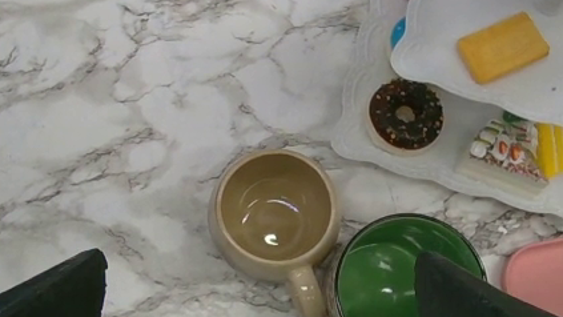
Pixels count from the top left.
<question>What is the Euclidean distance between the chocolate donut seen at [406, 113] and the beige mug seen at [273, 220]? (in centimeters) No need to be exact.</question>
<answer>15 cm</answer>
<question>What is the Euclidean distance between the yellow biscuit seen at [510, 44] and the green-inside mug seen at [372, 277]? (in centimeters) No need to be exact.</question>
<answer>21 cm</answer>
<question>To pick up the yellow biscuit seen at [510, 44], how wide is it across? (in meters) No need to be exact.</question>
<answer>0.03 m</answer>
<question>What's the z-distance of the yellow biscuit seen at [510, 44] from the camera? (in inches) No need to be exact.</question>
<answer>14 in</answer>
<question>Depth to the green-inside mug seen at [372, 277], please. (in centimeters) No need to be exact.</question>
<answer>44 cm</answer>
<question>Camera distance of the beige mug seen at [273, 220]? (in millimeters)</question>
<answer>444 mm</answer>
